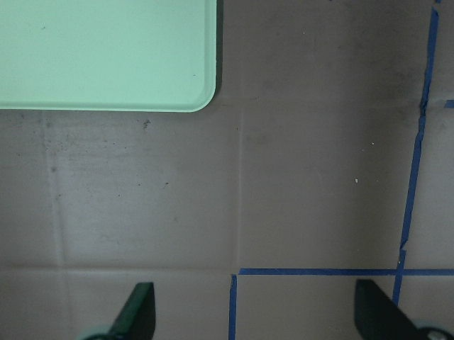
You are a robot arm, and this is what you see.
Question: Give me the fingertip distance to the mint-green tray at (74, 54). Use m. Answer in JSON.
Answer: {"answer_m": 0.365}

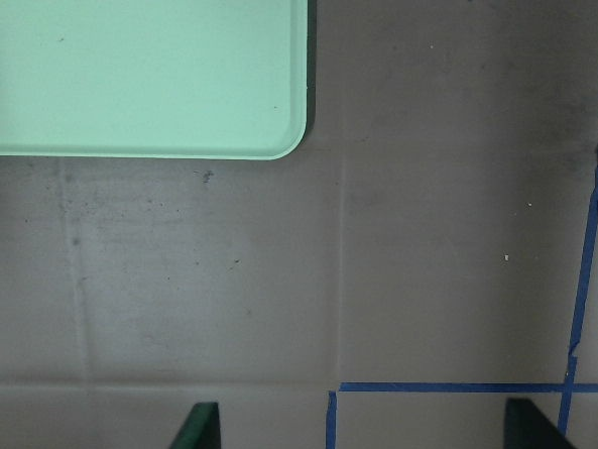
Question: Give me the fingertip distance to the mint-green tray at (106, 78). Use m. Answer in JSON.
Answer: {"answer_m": 0.365}

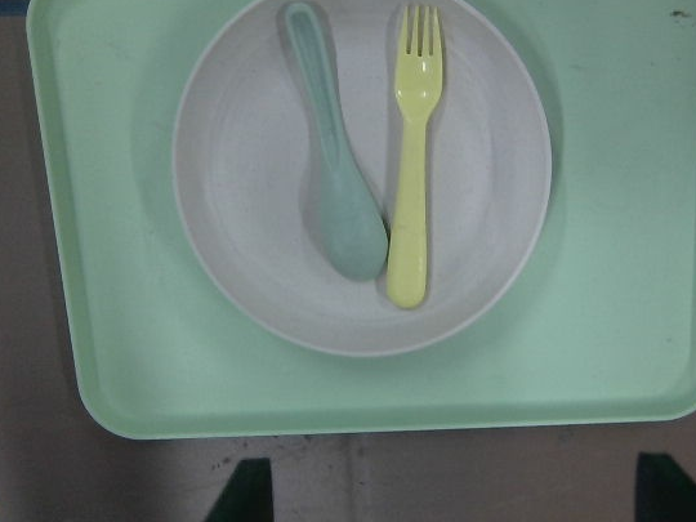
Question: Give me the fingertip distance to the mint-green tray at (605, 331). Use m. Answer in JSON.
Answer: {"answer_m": 0.219}

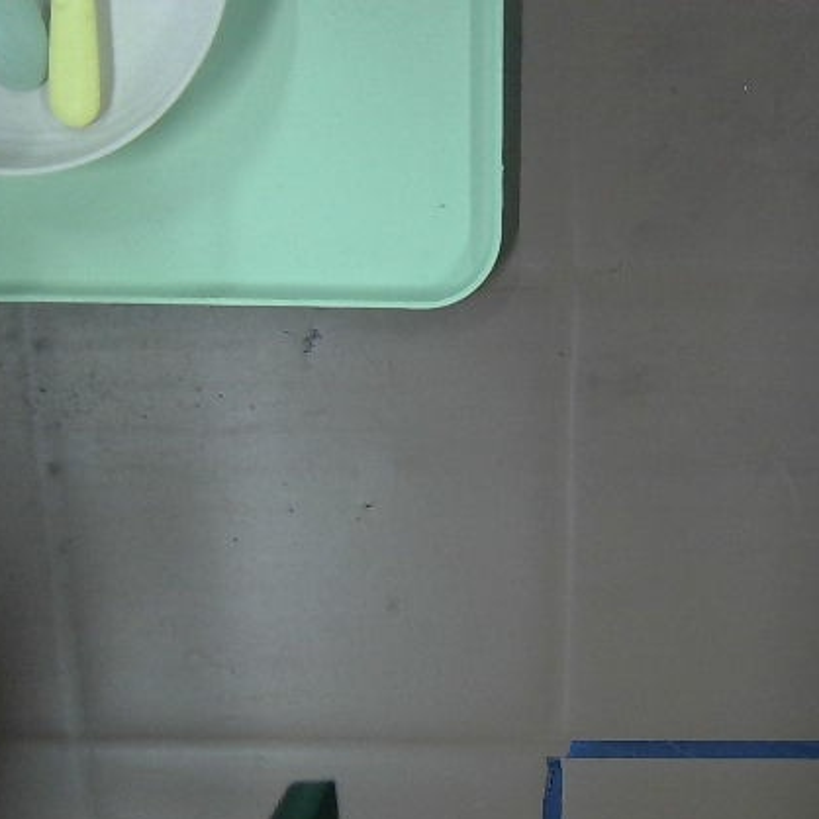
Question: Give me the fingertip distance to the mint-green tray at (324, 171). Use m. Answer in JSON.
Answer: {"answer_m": 0.323}

